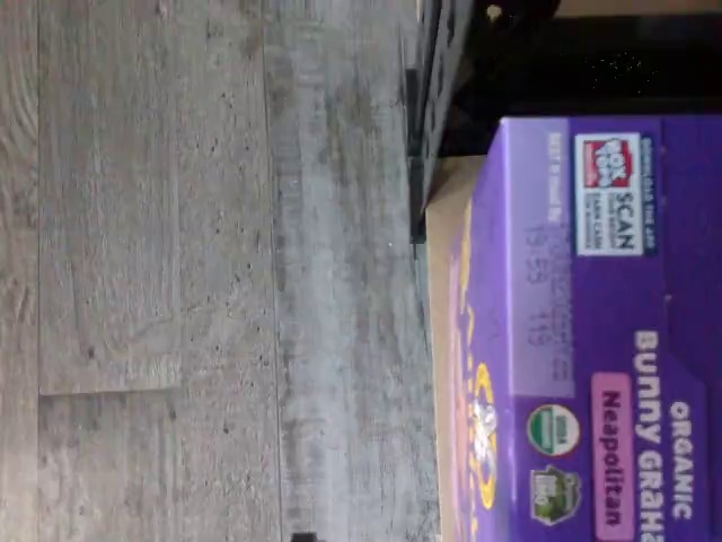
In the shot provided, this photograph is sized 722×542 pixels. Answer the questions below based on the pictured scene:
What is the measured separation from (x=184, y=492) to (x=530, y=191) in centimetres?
32.7

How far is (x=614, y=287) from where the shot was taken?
134mm

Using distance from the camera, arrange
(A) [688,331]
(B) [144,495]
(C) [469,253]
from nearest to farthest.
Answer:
1. (A) [688,331]
2. (C) [469,253]
3. (B) [144,495]

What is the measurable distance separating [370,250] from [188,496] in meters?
0.18

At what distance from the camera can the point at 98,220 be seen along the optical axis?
0.42 m

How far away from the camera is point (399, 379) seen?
40.6 centimetres

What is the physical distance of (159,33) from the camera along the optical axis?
0.43 meters

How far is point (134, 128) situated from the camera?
42.4 cm

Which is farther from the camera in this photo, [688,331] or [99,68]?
[99,68]

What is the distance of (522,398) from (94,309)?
13.36 inches

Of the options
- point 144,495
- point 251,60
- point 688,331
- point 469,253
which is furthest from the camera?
point 251,60

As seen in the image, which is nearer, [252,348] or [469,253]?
[469,253]

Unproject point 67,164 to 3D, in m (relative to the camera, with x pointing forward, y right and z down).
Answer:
(0.422, -0.187, -0.073)

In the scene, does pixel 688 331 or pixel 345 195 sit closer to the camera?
pixel 688 331

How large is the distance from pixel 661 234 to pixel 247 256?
30.9 cm

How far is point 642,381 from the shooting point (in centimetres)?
13.2

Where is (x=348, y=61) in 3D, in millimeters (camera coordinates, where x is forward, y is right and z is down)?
(428, -14, -139)

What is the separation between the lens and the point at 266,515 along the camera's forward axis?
39.7 cm

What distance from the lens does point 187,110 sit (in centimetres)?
42.5

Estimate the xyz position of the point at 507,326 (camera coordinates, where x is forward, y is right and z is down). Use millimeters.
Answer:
(138, 28, 9)

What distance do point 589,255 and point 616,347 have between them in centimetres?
1.9

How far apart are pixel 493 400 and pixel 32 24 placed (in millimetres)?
416

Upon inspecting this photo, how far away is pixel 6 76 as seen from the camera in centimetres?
42.8
